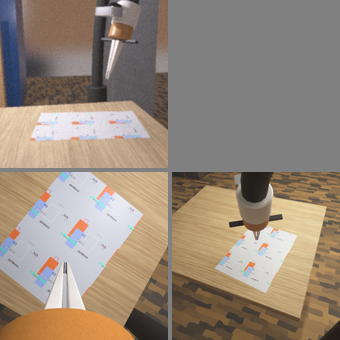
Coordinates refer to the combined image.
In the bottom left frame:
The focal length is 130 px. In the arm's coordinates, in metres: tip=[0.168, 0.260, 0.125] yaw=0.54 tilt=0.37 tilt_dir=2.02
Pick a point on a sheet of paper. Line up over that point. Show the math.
Sheet of paper: at (67, 234)
Spot straight below the gripper: (63, 263)
Gap right in the picture ~ 0.009 m
Gap up in the picture ~ 0.064 m
Picture right, in the arm's axes = (cos(yaw), sin(yaw)) = (cos(0.54), sin(0.54)) = (0.858, 0.514)
Picture up, in the arm's axes = (-sin(yaw), cos(yaw)) = (-0.514, 0.858)
Move = gap right * picture right + gap up * picture up = 0.009 * (0.858, 0.514) + 0.064 * (-0.514, 0.858) = (-0.025, 0.060) m
New position = tip + move = (0.168, 0.260) + (-0.025, 0.060) = (0.143, 0.320) m
Distance to move = sqrt((-0.025)**2 + 0.060**2) = 0.065 m
Already lined up (within 0.02 m)? 0.065 >= 0.02, so no
